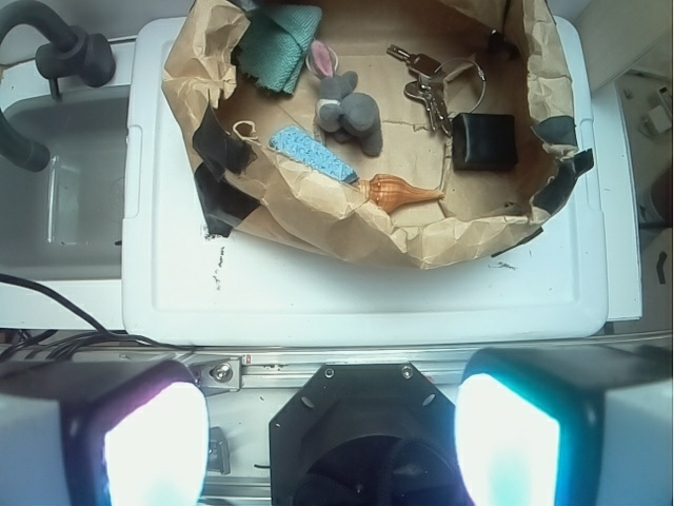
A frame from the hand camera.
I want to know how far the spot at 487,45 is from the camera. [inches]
Around 11.3 inches
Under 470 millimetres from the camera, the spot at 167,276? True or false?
True
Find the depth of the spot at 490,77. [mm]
Around 285 millimetres
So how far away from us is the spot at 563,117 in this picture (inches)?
Around 7.4 inches
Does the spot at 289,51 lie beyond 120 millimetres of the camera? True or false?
True
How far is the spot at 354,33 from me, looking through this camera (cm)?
Around 29.3 centimetres
